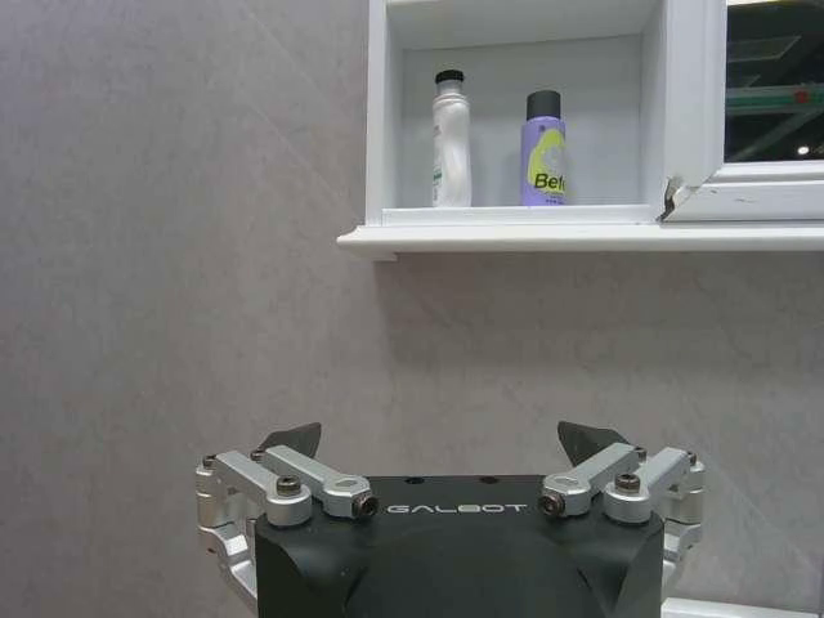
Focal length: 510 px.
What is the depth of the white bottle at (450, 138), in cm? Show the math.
Physical size: about 3.4 cm
Edges: (434, 138), (468, 138)
Size in the image = 468 - 434 = 34 px
Depth = focal length * physical size / size in the image = 510 * 3.4 / 34 = 51.0 cm
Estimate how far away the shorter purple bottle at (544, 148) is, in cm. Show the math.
Physical size: about 4.1 cm
Edges: (522, 148), (564, 148)
Size in the image = 564 - 522 = 42 px
Depth = focal length * physical size / size in the image = 510 * 4.1 / 42 = 49.8 cm
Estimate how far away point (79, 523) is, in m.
0.690
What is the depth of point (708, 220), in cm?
43.5
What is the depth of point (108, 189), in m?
0.676
